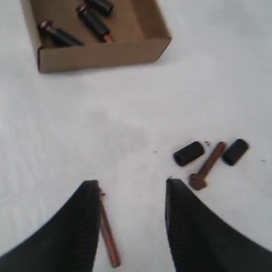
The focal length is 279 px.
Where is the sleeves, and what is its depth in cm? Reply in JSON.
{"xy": [188, 154], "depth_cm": 31.8}
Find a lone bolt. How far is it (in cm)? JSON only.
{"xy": [108, 236], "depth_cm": 27.0}
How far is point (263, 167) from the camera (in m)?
0.357
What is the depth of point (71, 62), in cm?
30.7
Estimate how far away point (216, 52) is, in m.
0.407
